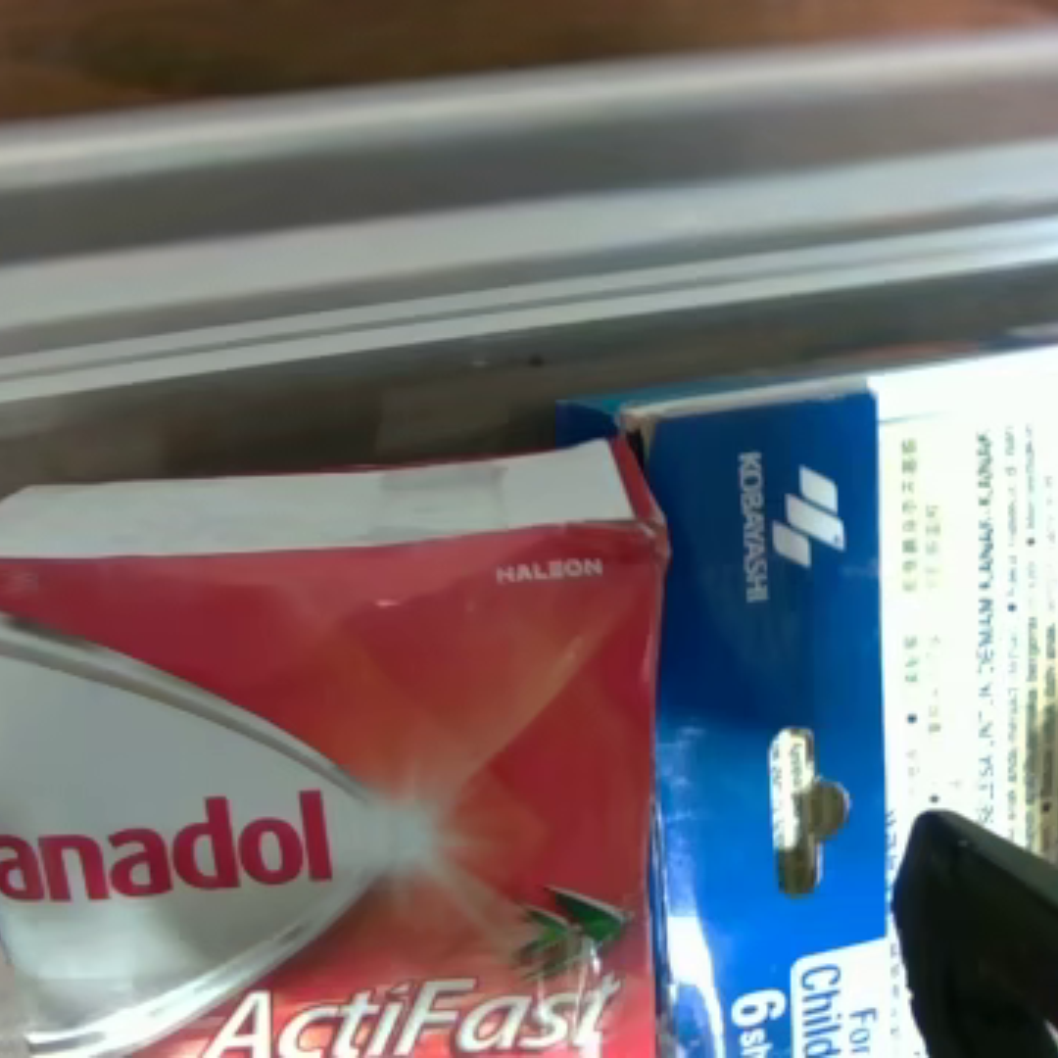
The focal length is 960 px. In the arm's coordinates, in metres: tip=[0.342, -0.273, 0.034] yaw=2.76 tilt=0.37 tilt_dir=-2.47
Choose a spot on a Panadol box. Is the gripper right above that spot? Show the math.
Panadol box: pixel (301, 739)
Going straight down, the gripper lands at: (408, 868)
Error right in the picture ≈ -0.013 m
Error up in the picture ≈ 0.021 m
Picture right, in the arm's axes = (cos(yaw), sin(yaw)) = (cos(2.76), sin(2.76)) = (-0.928, 0.372)
Picture up, in the arm's axes = (-sin(yaw), cos(yaw)) = (-0.372, -0.928)
Move = error right × picture right + error up × picture up = -0.013 × (-0.928, 0.372) + 0.021 × (-0.372, -0.928) = (0.004, -0.024) m
New position = tip + move = (0.342, -0.273) + (0.004, -0.024) = (0.346, -0.297) m
Distance to move = √(0.004² + (-0.024)²) = 0.024 m
Lined up (within 0.02 m)? 0.024 ≥ 0.02, so no
